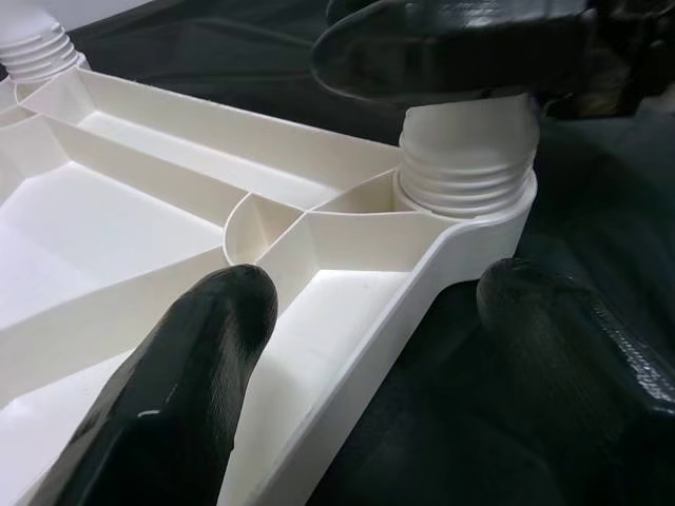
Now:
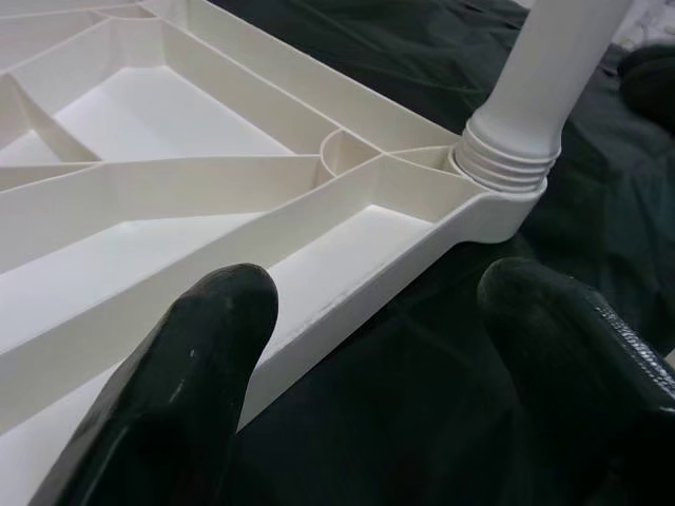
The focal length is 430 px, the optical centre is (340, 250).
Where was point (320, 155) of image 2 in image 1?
[230, 238]
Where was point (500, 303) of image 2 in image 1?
on the gripper
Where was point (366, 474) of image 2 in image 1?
out of view
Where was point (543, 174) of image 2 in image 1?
moved
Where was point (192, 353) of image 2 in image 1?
on the gripper
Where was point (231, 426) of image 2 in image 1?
on the gripper
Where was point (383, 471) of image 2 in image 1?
out of view
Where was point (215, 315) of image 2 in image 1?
on the gripper
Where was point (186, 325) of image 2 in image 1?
on the gripper
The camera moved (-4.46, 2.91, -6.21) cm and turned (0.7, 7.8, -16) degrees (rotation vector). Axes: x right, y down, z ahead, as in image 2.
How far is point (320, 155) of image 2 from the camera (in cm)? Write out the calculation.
Same point in image 1: (230, 238)
Lens distortion: small
Without the rotation = (230, 238) rotated by (-0.7, -7.8, 16) degrees = (173, 203)
Parallax in x = 173 - 320 = -147 px
Pixels from centre = 173 - 340 = -167 px
Depth = (focal length · move right - pixels from centre · move ahead) / parallax = (430 · (-4.46) - (-167) · (-6.21)) / (-147) = (-1917.8 - 1037.07) / (-147) = -2954.87 / (-147) = 20.1 cm
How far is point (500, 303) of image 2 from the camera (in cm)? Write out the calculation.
Same point in image 1: it moves with the camera, so can't triangulate
Depth ≈ 9.0 cm
